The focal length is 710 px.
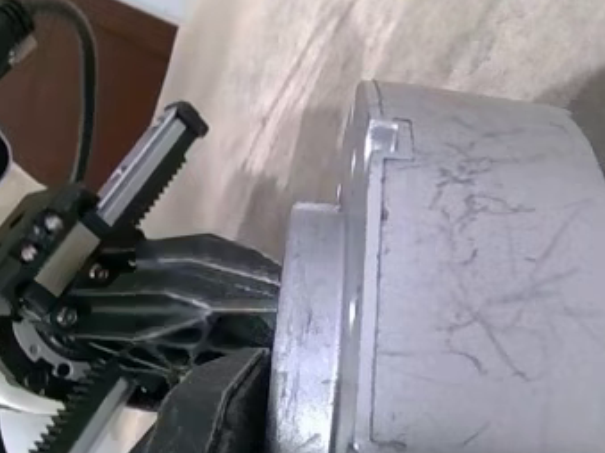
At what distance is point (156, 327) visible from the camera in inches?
5.78

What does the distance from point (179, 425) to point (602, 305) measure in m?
0.049

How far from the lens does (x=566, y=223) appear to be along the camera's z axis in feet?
0.271

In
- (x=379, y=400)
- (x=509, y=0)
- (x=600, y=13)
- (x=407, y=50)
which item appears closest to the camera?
(x=379, y=400)

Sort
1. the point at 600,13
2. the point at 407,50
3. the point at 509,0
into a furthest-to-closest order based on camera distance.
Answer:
the point at 407,50
the point at 509,0
the point at 600,13

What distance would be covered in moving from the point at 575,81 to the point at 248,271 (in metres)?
0.074

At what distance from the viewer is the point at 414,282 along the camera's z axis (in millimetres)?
77

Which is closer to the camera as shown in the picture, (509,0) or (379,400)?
(379,400)

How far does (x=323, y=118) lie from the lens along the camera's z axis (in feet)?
0.791

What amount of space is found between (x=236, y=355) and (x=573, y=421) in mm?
43

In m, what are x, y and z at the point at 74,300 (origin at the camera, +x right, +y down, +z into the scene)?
(-0.052, 0.017, 0.165)

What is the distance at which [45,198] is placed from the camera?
0.191 meters

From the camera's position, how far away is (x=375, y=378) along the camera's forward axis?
0.071m

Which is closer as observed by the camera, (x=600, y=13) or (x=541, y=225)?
(x=541, y=225)

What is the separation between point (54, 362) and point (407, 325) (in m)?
0.127

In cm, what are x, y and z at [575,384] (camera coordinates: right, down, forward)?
(2.9, 1.6, 7.1)

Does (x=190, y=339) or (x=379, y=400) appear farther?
(x=190, y=339)

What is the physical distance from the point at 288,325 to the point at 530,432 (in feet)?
0.104

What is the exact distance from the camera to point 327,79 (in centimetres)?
24.9

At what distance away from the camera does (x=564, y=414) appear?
0.228ft

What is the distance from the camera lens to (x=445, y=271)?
77 millimetres

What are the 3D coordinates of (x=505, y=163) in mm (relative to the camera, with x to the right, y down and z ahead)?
(26, -8, 89)
